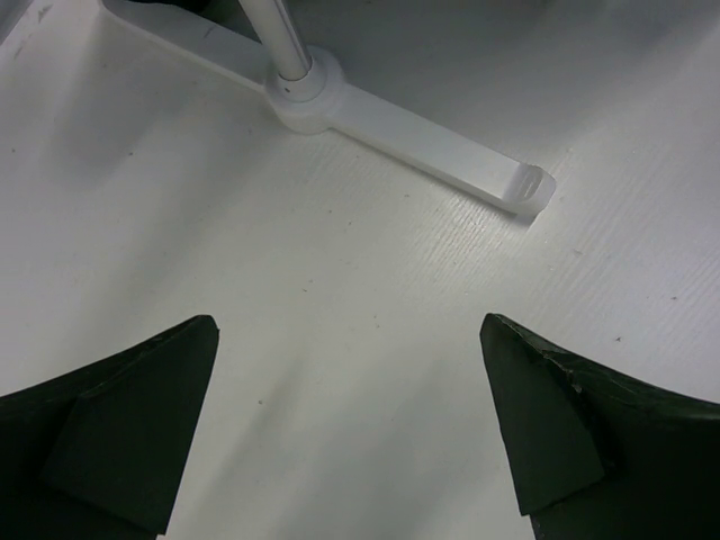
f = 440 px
What depth would a depth sensor at the camera report for the spot at pixel (198, 305)? Roughly is fine.
0.33 metres
Depth reading at the spot at pixel (181, 34)? Roughly is fine.
0.34 metres
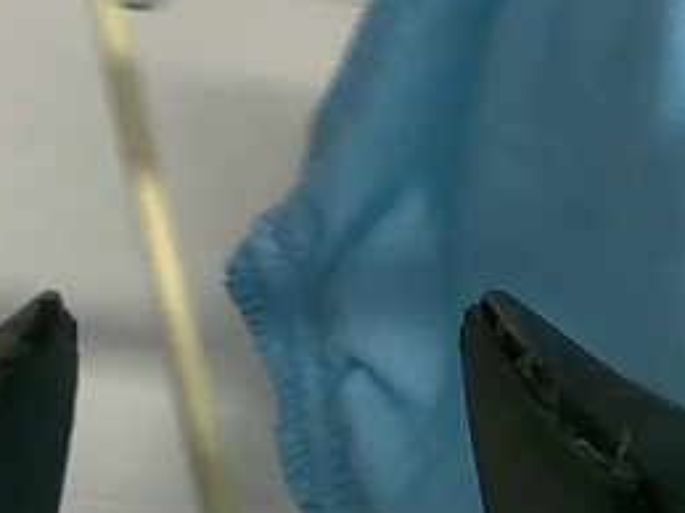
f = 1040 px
What depth would a depth sensor at the camera report for the spot at pixel (413, 379)? Roughly is fine.
0.30 metres
Depth reading at the spot at pixel (19, 268)? Roughly is fine.
0.55 metres
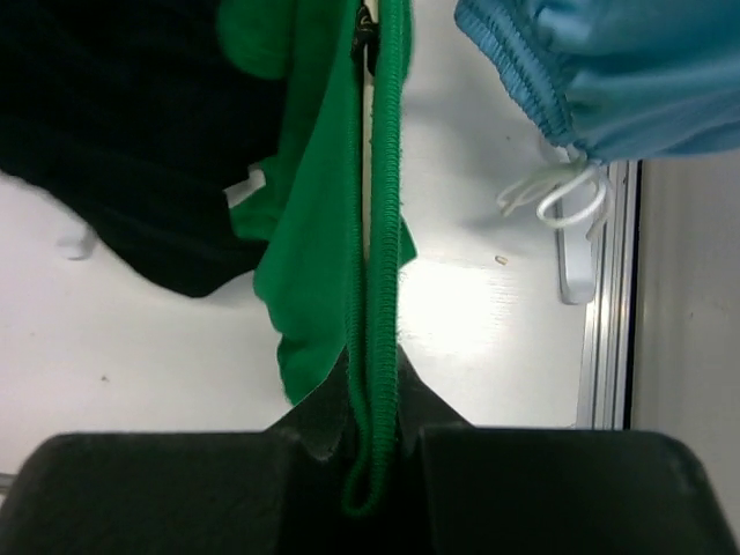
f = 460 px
What depth would a depth sensor at the camera report for the spot at pixel (108, 285)? Roughly is fine.
0.52 metres
Depth reading at the spot at pixel (215, 165)? Roughly is fine.
0.49 metres
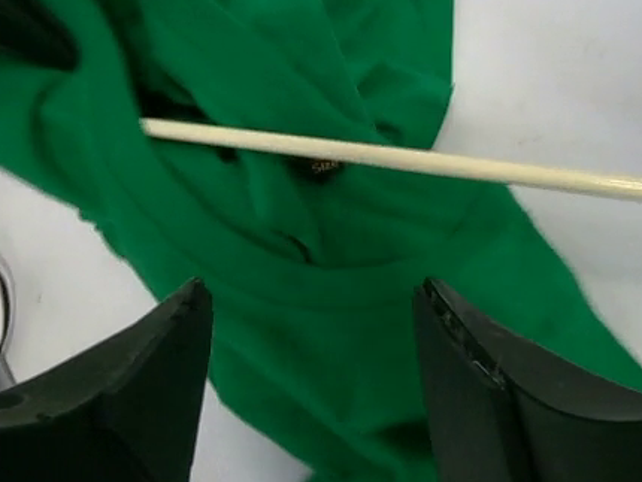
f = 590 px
What depth would a depth sensor at the camera report for the spot at pixel (314, 306)? Roughly is fine.
0.24 metres
Depth reading at the spot at pixel (527, 58)? Roughly is fine.
0.30 metres
